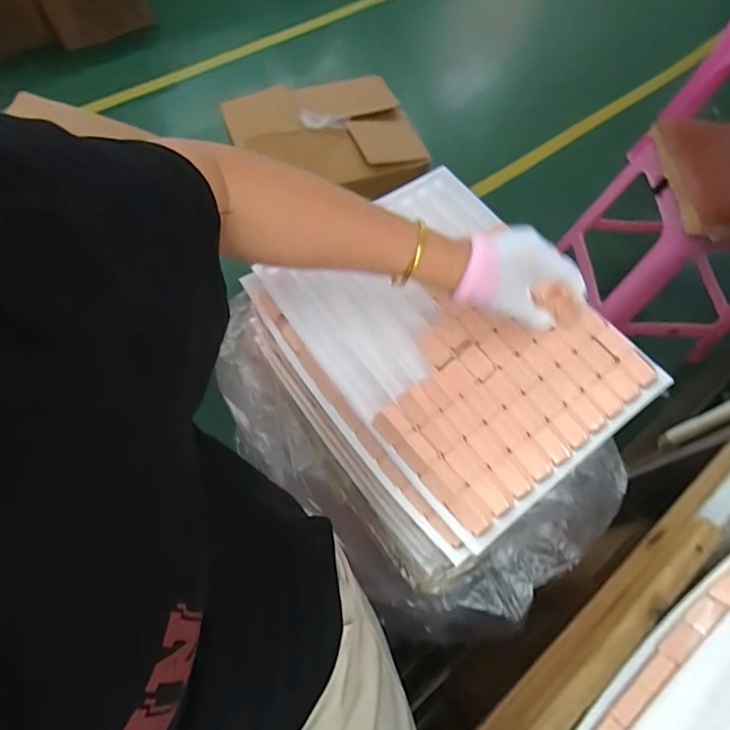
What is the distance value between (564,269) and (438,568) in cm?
38.9

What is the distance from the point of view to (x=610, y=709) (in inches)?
13.52

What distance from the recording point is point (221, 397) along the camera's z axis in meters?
0.745

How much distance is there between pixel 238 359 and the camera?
0.713m

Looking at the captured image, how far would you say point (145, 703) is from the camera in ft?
0.677

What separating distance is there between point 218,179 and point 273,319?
251 millimetres

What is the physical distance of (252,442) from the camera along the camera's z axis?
693mm

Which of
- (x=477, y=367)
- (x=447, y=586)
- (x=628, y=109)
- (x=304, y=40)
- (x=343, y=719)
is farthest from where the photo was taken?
(x=304, y=40)

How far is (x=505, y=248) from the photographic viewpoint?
40.7cm

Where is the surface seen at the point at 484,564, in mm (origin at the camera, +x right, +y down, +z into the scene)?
(147, 246, 597)

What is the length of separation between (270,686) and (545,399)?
0.366m

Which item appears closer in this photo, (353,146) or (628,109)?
(353,146)

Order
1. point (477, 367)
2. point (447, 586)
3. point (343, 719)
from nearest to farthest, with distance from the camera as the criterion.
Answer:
1. point (343, 719)
2. point (477, 367)
3. point (447, 586)

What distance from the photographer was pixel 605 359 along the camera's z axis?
0.543 metres

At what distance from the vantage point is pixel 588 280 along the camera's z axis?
1.360 metres

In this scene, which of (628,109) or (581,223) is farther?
(628,109)

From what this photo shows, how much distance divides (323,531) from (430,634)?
1.050 feet

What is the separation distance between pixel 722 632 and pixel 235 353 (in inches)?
24.43

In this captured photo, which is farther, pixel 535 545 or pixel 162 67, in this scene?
pixel 162 67

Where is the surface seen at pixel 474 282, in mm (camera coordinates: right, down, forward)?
(94, -71, 414)

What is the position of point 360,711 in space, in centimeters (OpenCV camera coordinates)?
(-0.4, 30.6, 43.1)

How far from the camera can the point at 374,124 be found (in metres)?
1.182

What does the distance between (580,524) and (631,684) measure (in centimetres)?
24.9
